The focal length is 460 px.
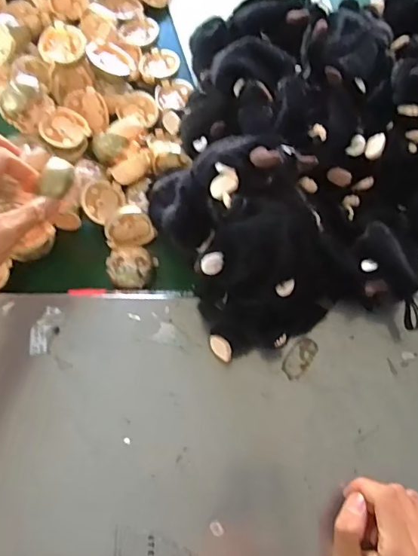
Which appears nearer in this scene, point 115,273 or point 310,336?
point 310,336

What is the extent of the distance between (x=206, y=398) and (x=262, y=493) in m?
0.096

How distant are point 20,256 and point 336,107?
13.58 inches

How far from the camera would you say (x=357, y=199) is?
1.535ft

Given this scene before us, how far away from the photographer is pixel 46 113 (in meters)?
0.538

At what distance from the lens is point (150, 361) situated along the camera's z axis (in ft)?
1.422

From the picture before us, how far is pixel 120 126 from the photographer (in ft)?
1.719

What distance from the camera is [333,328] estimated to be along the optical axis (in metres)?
0.437

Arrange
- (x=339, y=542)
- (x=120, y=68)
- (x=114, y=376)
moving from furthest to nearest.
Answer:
(x=120, y=68), (x=114, y=376), (x=339, y=542)

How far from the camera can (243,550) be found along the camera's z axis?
365 millimetres

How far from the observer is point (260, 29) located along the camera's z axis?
528mm

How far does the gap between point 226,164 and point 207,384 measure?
19.6 cm

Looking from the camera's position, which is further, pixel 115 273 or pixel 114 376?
pixel 115 273

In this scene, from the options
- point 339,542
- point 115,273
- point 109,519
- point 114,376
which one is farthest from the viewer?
point 115,273

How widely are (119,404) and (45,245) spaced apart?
0.178 m

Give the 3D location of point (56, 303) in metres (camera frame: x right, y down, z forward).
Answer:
(-0.144, 0.026, 0.464)

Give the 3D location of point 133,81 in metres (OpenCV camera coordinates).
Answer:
(-0.089, -0.237, 0.593)

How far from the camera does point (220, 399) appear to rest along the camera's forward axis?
0.417 meters

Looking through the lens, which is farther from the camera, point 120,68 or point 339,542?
point 120,68

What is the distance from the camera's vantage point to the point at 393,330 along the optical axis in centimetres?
44.0

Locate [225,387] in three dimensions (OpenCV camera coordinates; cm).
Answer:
(1.6, 10.3, 42.2)

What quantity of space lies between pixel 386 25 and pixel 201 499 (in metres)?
0.534

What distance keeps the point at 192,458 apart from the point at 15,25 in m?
0.544
